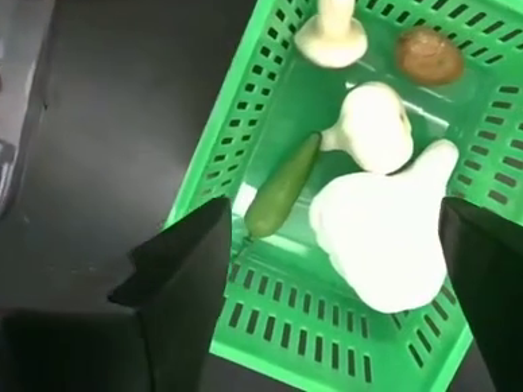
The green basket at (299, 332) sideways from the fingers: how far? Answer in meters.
Left 0.013 m
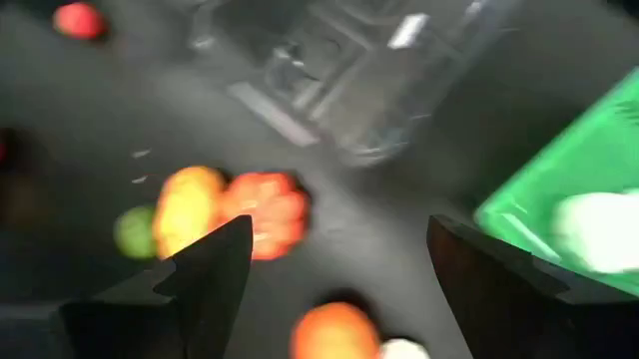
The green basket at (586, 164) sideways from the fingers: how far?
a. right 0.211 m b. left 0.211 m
a
